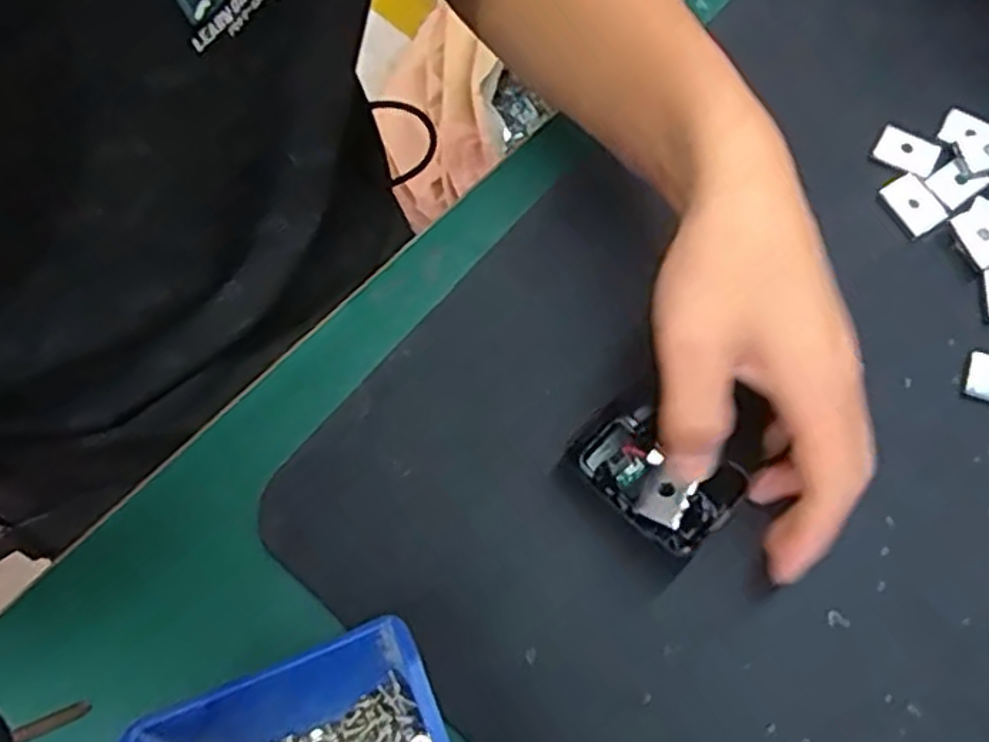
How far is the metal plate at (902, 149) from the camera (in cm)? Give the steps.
Opposite edges: (876, 141), (937, 166)
Actual span: about 3.2 cm
Span in pixels = sqrt((937 - 876)^2 + (166 - 141)^2) = 66 px
Focal length: about 840 px
Depth = focal length * actual span / span in pixels = 840 * 3.2 / 66 = 40.7 cm
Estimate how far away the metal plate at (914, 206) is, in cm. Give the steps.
Opposite edges: (892, 179), (933, 230)
Actual span: about 3.1 cm
Span in pixels = sqrt((933 - 892)^2 + (230 - 179)^2) = 65 px
Depth = focal length * actual span / span in pixels = 840 * 3.1 / 65 = 40.1 cm
